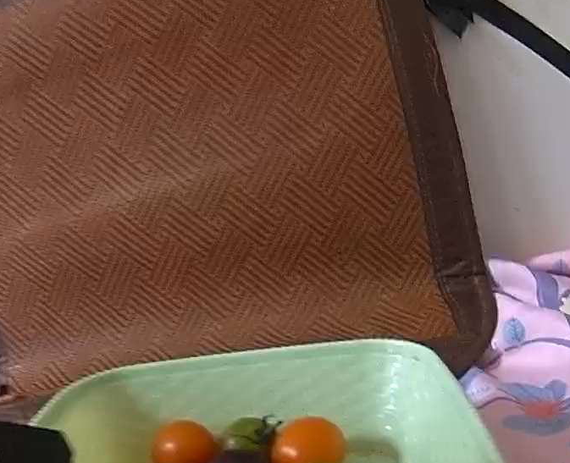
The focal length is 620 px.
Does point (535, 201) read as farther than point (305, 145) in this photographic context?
Yes

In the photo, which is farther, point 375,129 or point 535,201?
point 535,201

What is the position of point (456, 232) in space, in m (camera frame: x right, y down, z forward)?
(0.115, -0.001, 0.419)

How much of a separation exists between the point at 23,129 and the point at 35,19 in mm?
78

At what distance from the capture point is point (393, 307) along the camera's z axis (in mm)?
416

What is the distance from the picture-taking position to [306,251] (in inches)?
16.64

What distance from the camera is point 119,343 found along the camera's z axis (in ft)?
1.410

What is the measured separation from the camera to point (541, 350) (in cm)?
36.0

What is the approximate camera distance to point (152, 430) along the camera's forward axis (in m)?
0.287

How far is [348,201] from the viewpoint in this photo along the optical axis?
16.23 inches

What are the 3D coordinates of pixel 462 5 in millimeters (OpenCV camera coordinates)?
(122, -160, 409)

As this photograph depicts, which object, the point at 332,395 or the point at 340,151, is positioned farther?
the point at 340,151

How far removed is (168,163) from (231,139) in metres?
0.045

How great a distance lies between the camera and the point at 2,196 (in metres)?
0.421

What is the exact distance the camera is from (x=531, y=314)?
382 mm

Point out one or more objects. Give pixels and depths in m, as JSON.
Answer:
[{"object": "light green tray", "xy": [248, 357], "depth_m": 0.291}]

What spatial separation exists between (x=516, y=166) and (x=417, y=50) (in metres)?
0.113

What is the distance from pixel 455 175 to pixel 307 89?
0.112 meters
